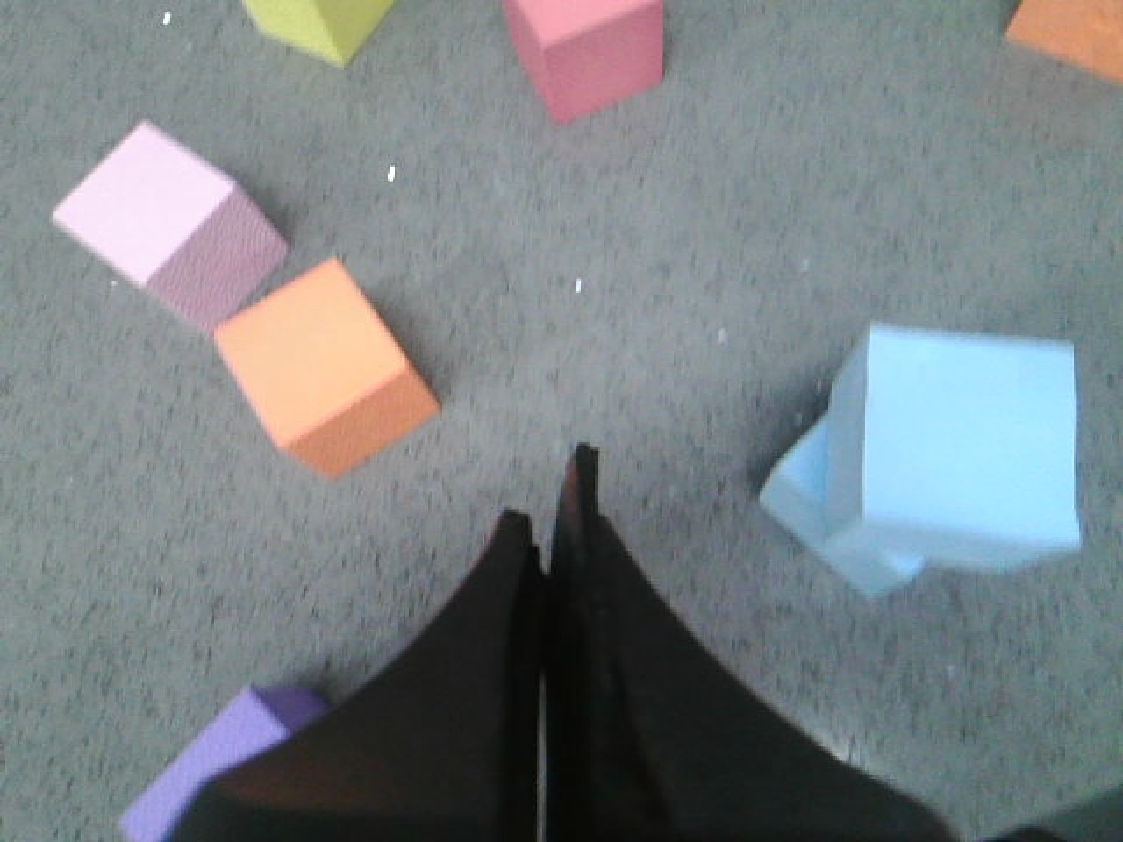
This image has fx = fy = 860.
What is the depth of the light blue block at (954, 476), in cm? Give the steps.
Real span ≈ 7.1 cm
Opposite edges: (947, 563), (967, 336)
Apparent span = √((967 − 947)² + (563 − 336)²) = 228 px
Distance from the camera = focal length × real span ÷ apparent span = 860 × 7.1 ÷ 228 = 26.8 cm
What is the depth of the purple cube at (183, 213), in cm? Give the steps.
Real span ≈ 6.0 cm
Opposite edges: (132, 282), (217, 170)
Apparent span = √((217 − 132)² + (282 − 170)²) = 141 px
Distance from the camera = focal length × real span ÷ apparent span = 860 × 6.0 ÷ 141 = 36.6 cm
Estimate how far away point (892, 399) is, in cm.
25.8
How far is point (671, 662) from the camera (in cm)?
8.1
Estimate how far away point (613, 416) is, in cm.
38.7
